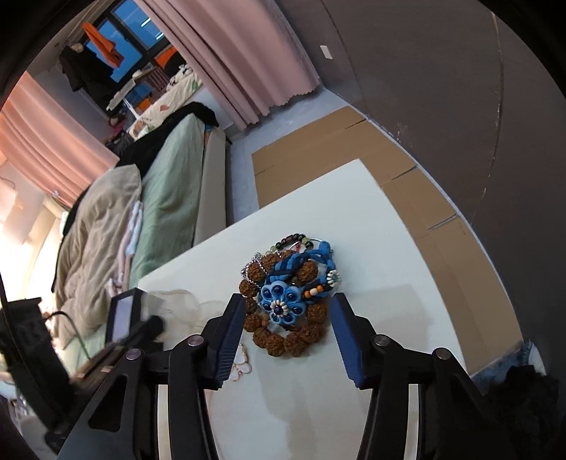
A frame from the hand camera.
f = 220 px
Prompt: What is the distance between the camera and pixel <384, 287>? (Unit: m) Round it. Reply in plain English.
Response: 0.16 m or so.

Prompt: Compared with pixel <225, 62>, is pixel <227, 148> closer to the camera?
Response: no

Prompt: How far away does pixel <171, 95> sit from the point where this was shot? (Unit: m) Round it. Reply in plain English.
Response: About 1.17 m.

Prompt: Depth to pixel <194, 80>, please. (Unit: m) Round it. Reply in plain English.
Response: It's about 1.12 m away.

Prompt: i need the depth for pixel <118, 259>
(Unit: m) Round it. Reply in plain English.
Response: Somewhere near 0.42 m.

Prompt: Can you tell how far pixel <418, 194> is from the camera? (Unit: m) Round it. Reply in plain English.
Response: Its depth is about 0.64 m.

Prompt: What's the distance between pixel <384, 287> and pixel <118, 259>? (Unit: m) Round it. Reply in plain English.
Response: I'd say 0.56 m.

